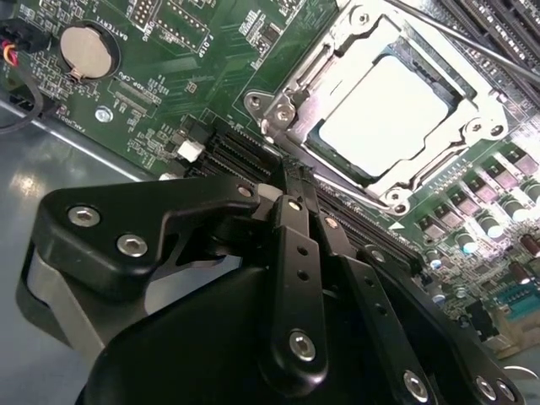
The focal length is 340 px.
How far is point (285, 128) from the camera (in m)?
0.148
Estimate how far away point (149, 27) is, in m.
0.131
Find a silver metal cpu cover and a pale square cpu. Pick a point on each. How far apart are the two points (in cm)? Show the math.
Silver metal cpu cover: at (295, 81), depth ~ 13.5 cm
Pale square cpu: at (384, 114), depth ~ 13.9 cm
Difference in the image plane ~ 3.9 cm
Depth difference = 13.9 - 13.5 = 0.4 cm
Total distance = sqrt(difference in the image plane**2 + depth difference**2) = sqrt(3.9**2 + 0.4**2) = 3.9 cm
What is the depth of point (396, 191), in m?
0.162
